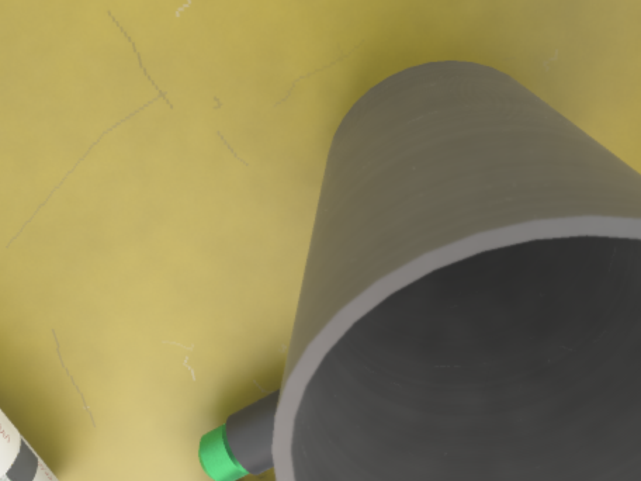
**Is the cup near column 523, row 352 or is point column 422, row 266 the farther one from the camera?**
The cup near column 523, row 352.

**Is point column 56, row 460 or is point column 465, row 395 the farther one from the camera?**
Point column 56, row 460.

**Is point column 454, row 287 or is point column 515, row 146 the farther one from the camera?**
Point column 454, row 287.

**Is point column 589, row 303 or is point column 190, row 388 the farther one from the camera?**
Point column 190, row 388.

